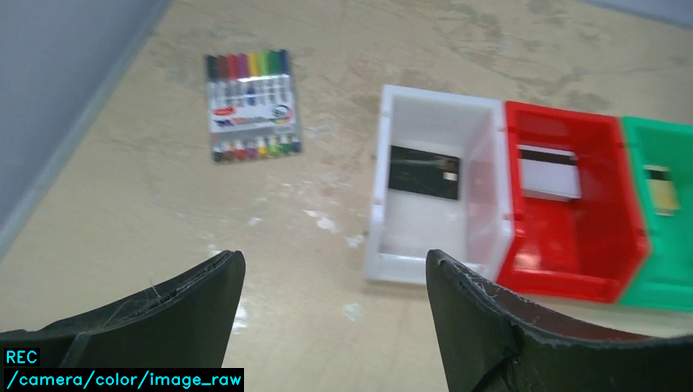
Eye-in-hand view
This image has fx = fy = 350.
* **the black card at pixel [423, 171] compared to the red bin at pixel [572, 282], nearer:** the red bin
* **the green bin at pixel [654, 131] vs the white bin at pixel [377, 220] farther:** the green bin
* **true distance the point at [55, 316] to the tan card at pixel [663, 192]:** 25.2 in
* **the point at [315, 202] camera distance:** 14.7 in
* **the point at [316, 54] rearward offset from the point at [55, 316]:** 5.3 in
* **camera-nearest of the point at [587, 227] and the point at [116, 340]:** the point at [116, 340]
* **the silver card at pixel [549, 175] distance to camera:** 15.0 in
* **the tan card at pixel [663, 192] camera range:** 15.6 in
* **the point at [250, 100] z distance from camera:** 15.8 in
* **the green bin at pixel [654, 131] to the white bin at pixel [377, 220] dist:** 11.9 in
